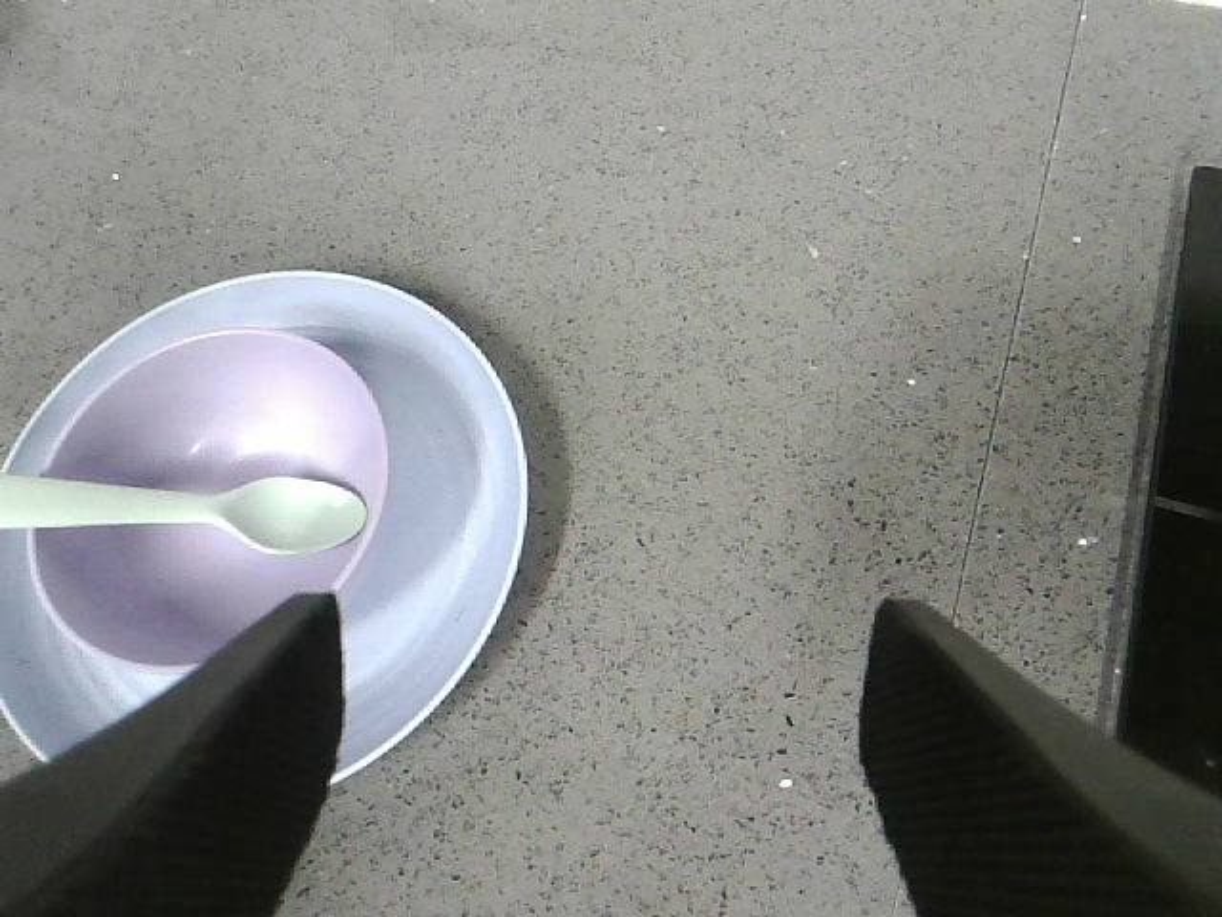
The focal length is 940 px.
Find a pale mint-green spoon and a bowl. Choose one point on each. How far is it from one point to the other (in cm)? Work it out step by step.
Pale mint-green spoon: pixel (277, 514), depth: about 37.5 cm
Bowl: pixel (218, 411), depth: about 39.3 cm
Difference across the image: about 5.1 cm
Depth difference = 39.3 - 37.5 = 1.8 cm
Total distance = sqrt(difference across the image^2 + depth difference^2) = sqrt(5.1^2 + 1.8^2) = 5.4 cm
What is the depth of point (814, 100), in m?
0.473
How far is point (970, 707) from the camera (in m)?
0.092
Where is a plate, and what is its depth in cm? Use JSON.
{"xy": [426, 591], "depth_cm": 37.5}
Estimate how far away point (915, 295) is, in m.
0.419
